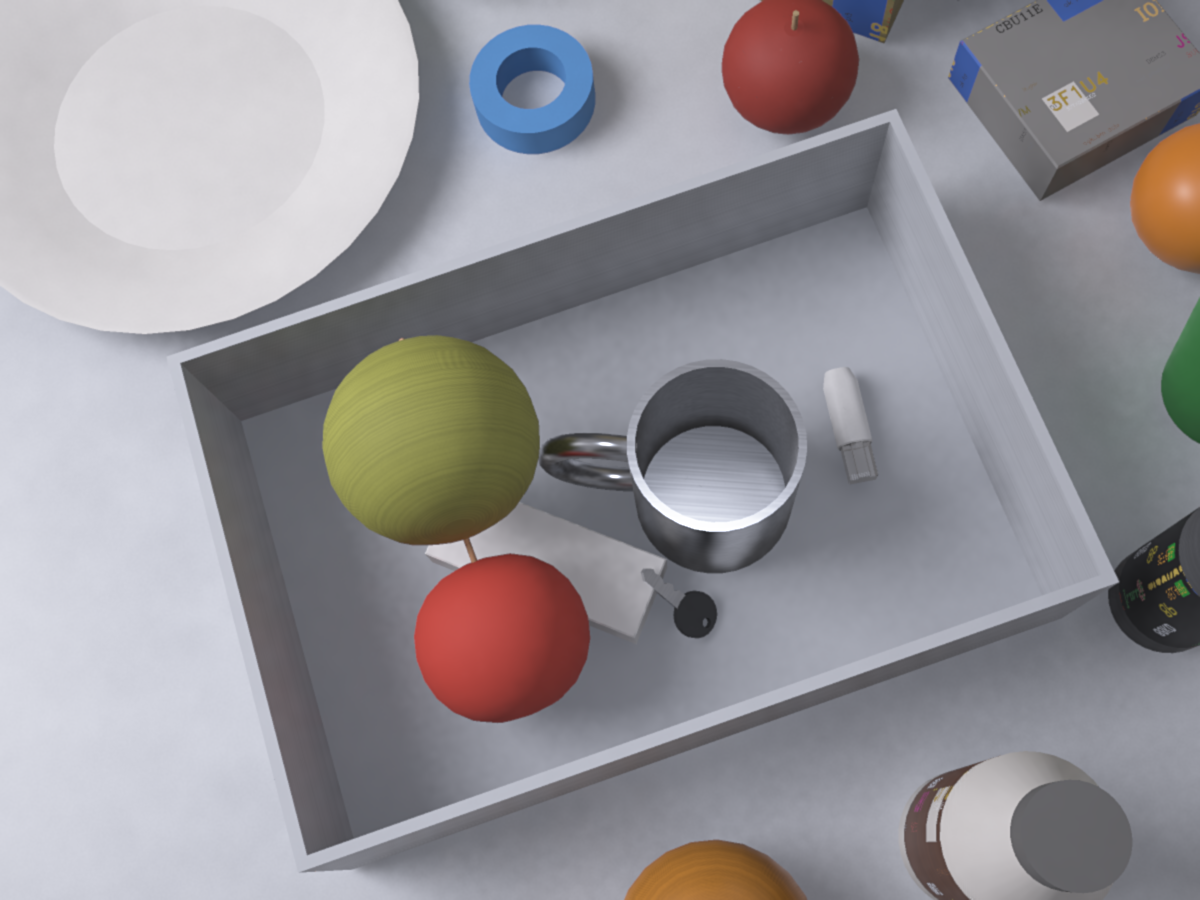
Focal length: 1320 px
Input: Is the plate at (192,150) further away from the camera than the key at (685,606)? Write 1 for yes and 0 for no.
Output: 1
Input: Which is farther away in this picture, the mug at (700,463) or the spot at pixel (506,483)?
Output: mug at (700,463)
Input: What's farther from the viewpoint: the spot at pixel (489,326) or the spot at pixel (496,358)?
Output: spot at pixel (489,326)
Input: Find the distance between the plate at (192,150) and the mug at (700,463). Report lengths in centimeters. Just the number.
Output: 28
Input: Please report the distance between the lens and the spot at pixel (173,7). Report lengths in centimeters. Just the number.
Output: 64
